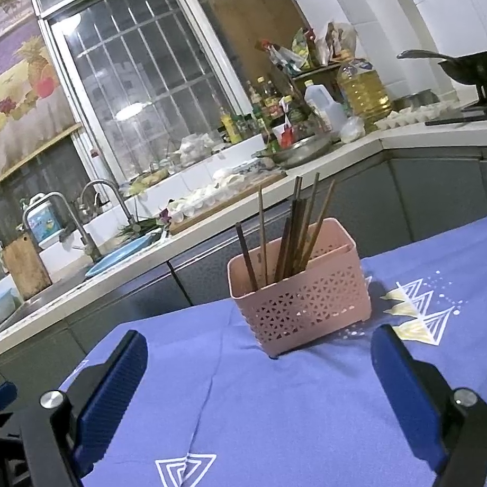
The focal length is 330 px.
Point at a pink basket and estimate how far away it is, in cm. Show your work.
Position in the image: (292, 311)
Edges: (241, 312), (360, 263)
Apparent size = sqrt((360 - 241)^2 + (312 - 263)^2) = 129 px
True size: about 15.6 cm
Depth = focal length * true size / apparent size = 330 * 15.6 / 129 = 39.9 cm
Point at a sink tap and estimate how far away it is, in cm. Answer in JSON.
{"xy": [92, 251], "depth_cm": 115.2}
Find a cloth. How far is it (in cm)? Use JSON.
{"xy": [243, 462], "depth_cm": 28.3}
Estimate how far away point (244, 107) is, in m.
1.422
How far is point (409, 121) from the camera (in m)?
0.943
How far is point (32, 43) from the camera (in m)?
1.067
